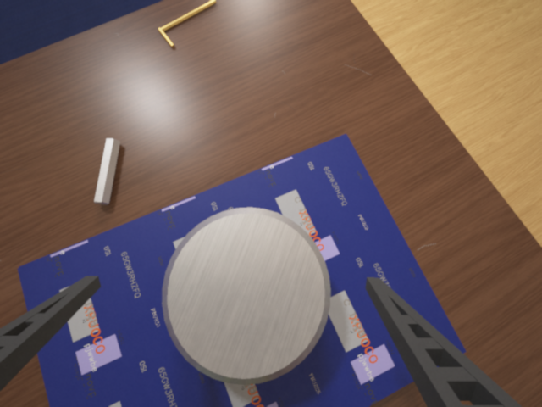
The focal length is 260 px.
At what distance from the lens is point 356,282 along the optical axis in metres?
0.163

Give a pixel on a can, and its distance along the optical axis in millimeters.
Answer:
[246,296], 126 millimeters

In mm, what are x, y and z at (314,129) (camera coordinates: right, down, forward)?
(33, -56, 196)

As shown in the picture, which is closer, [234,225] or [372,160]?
[234,225]

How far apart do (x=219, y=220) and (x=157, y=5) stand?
0.206 meters

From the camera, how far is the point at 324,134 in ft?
0.642

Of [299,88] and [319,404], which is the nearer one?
[319,404]

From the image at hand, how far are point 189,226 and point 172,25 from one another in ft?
0.554

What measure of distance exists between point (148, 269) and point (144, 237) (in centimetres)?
2.0

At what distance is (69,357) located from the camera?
5.83 inches

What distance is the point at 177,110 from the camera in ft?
0.642

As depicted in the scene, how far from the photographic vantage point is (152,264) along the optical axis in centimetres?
16.1

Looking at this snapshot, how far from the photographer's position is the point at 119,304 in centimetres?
15.5

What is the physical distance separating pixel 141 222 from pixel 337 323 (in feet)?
0.454

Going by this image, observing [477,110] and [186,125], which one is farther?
[477,110]

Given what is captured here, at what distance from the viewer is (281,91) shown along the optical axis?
20.3cm

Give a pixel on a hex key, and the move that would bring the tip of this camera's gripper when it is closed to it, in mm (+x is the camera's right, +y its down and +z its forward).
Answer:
(182, 19), offset (-58, -181, 115)

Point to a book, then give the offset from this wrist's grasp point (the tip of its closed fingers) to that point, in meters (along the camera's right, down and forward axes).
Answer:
[135, 257], offset (-0.070, 0.004, 0.064)

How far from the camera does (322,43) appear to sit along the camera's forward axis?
0.703 feet

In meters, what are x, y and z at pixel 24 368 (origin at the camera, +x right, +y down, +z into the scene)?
(-0.147, 0.099, 0.154)
